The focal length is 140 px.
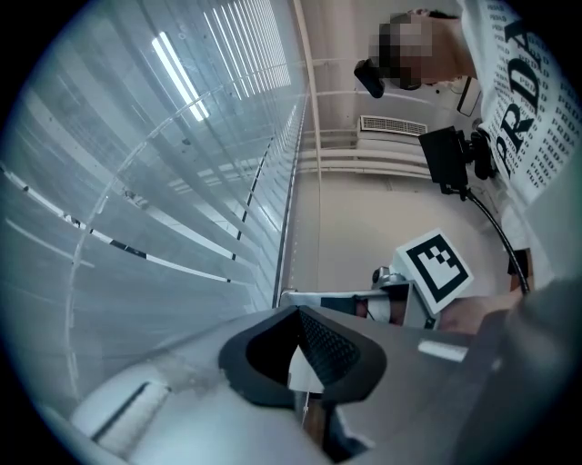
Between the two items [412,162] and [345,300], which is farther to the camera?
[412,162]

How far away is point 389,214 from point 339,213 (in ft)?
2.13

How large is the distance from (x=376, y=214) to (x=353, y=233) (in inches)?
16.38

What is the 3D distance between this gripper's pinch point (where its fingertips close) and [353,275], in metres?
1.34

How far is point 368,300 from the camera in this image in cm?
9.6

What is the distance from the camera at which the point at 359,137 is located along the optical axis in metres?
1.27

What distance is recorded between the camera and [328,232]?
146.2cm

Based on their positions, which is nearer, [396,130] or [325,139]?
[396,130]

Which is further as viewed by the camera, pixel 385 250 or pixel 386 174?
pixel 386 174

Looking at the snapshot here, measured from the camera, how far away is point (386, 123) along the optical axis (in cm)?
107.4

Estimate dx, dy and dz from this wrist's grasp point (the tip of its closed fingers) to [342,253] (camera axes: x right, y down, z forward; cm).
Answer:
(52.0, 17.0, 123.9)

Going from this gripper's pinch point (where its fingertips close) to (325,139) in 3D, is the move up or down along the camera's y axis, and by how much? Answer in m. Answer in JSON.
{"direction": "up", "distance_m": 1.229}

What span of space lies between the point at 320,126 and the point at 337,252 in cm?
157.3

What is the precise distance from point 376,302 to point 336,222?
1.49 metres

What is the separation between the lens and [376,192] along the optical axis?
1.63 meters

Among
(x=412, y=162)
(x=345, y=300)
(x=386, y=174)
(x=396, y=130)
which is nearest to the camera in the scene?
(x=345, y=300)

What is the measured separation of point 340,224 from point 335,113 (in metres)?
1.36

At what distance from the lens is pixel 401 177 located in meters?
1.72

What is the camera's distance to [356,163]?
143.1 centimetres

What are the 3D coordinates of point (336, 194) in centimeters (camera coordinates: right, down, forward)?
(58.1, -48.2, 168.7)

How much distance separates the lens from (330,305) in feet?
0.35

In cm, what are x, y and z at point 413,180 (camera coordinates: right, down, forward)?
(194.2, -82.6, 168.0)

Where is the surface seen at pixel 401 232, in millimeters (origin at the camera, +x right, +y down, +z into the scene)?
(1299, 9, 1363)

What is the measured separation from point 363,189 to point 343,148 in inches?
24.00

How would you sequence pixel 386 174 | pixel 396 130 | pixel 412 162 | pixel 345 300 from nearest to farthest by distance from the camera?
pixel 345 300, pixel 396 130, pixel 412 162, pixel 386 174

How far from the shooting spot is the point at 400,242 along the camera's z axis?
1.32 meters
